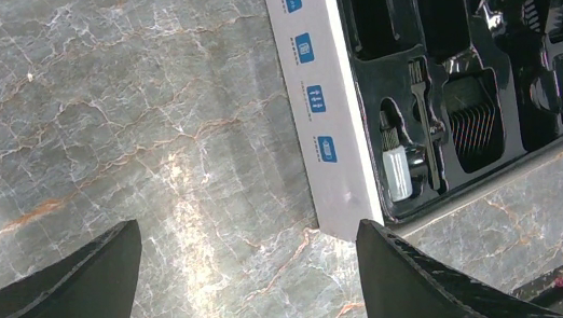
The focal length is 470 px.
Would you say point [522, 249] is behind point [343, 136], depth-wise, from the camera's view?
Yep
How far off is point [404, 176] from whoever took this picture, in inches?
10.9 inches
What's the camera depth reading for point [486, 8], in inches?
12.4 inches
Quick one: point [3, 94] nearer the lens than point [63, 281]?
Nope
